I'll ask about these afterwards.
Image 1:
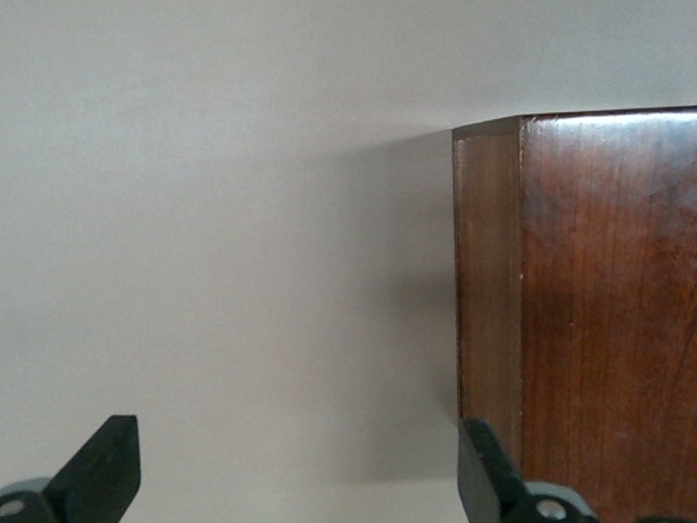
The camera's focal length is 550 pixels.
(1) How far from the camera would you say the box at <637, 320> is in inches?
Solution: 15.8 in
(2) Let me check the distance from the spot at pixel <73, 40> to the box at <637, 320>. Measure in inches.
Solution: 22.9 in
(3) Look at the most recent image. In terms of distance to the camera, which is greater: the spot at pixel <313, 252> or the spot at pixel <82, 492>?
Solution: The spot at pixel <313, 252>
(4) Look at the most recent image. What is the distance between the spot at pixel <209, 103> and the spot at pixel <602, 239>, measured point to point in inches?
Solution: 15.7 in
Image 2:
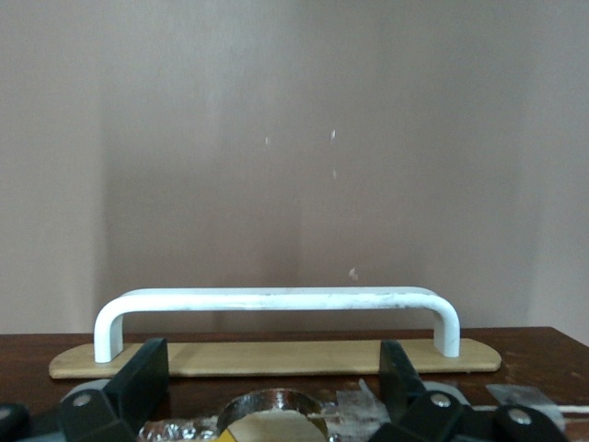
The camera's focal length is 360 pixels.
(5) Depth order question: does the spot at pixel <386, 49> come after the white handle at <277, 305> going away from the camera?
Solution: Yes
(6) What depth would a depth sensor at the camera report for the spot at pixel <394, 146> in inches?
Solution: 11.8 in
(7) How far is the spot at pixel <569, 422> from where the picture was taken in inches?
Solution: 5.9 in
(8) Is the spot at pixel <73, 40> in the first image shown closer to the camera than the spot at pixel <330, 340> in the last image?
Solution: No
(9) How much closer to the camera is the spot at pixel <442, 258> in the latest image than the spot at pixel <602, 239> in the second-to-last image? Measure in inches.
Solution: 2.8 in
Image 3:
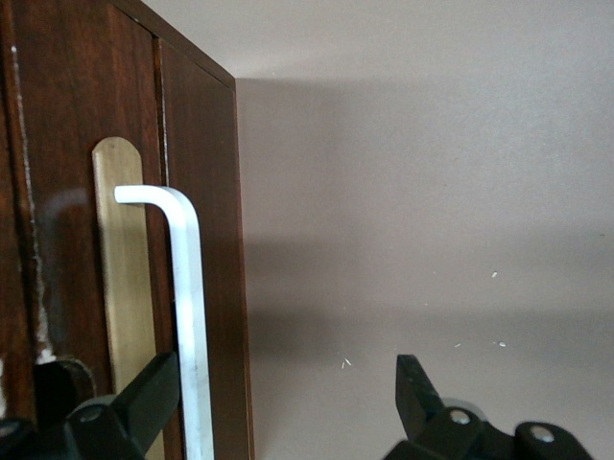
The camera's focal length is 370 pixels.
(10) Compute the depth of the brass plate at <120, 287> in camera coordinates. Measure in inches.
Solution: 6.1 in
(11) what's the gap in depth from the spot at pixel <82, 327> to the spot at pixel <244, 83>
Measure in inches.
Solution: 6.3 in
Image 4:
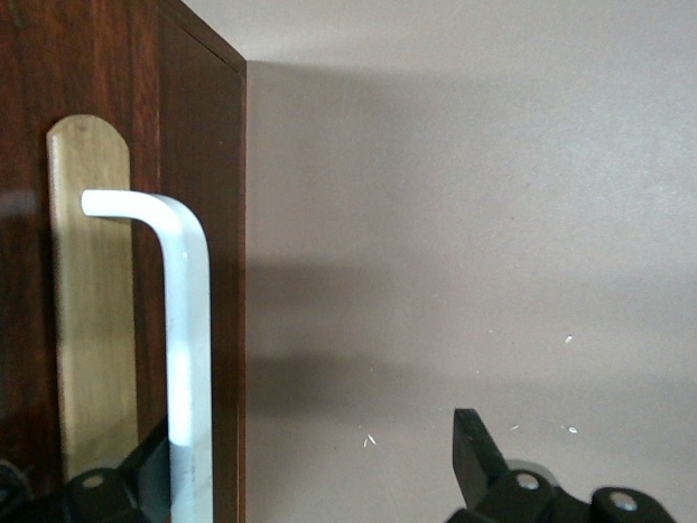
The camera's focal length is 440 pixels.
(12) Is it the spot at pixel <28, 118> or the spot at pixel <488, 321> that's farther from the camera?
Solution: The spot at pixel <488, 321>
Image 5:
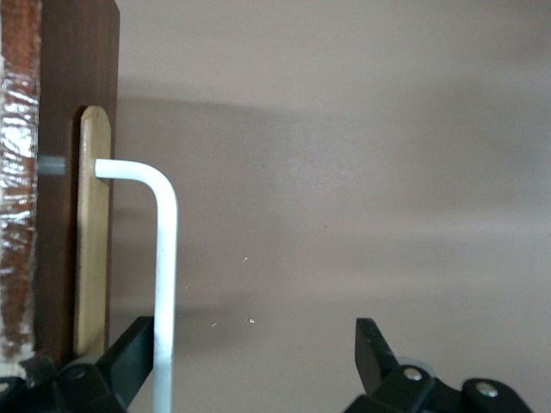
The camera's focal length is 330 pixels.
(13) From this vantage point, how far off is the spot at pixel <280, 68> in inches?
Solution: 11.4 in
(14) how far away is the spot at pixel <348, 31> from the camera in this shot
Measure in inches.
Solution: 11.8 in
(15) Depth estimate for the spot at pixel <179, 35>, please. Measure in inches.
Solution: 10.9 in
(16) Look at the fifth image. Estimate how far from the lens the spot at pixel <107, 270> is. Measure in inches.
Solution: 5.8 in
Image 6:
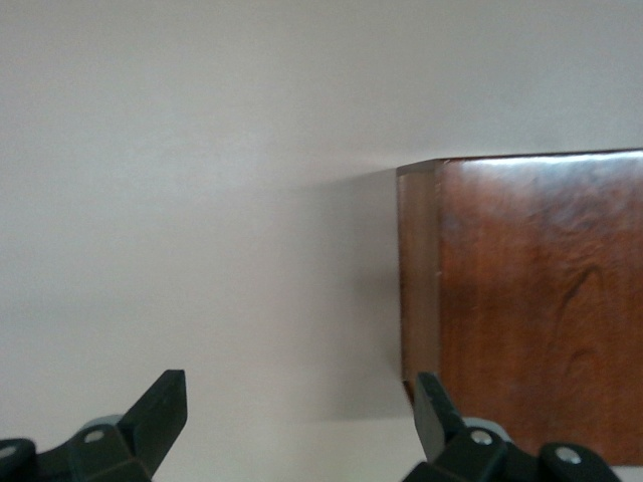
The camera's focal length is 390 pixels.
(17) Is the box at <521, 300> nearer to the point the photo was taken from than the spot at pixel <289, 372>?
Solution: Yes
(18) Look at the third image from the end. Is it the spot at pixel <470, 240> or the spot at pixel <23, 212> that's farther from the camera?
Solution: The spot at pixel <470, 240>
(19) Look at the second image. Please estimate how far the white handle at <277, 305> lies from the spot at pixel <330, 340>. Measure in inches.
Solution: 1.6 in
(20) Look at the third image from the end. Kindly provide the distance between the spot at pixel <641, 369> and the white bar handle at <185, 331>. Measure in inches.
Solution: 9.7 in
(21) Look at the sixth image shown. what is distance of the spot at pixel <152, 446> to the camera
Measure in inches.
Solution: 4.8 in
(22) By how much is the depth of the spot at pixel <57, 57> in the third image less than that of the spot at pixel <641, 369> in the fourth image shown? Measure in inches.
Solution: 4.3 in
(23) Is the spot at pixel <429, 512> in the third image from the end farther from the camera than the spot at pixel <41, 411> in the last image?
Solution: No
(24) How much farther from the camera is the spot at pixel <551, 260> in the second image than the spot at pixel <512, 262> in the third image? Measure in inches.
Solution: 1.8 in
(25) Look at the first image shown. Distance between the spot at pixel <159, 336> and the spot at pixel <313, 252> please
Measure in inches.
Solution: 7.9 in
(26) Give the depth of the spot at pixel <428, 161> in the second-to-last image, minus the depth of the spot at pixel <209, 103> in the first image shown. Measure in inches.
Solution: -9.8 in
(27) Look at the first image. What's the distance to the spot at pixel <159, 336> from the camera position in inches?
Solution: 24.0 in
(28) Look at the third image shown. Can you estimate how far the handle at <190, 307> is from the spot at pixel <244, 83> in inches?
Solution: 8.3 in
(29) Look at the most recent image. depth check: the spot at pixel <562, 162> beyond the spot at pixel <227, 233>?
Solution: No
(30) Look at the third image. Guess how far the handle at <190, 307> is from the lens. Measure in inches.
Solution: 6.1 in
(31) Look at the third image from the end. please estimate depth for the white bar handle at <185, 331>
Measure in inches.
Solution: 4.7 in
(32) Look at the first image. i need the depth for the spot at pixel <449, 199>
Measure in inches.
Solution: 23.3 in
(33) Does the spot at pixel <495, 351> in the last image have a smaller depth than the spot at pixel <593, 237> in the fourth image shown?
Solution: No
